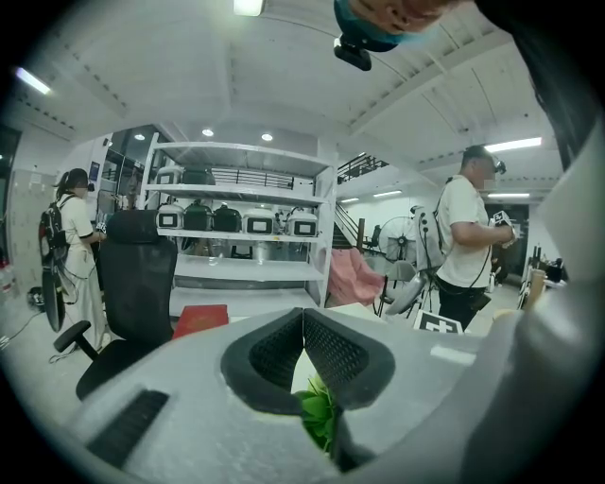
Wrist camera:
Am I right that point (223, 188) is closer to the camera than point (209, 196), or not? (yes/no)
yes
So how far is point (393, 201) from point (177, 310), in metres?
roughly 6.14 m
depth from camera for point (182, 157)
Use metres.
roughly 1.20 m
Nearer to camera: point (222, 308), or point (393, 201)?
point (222, 308)
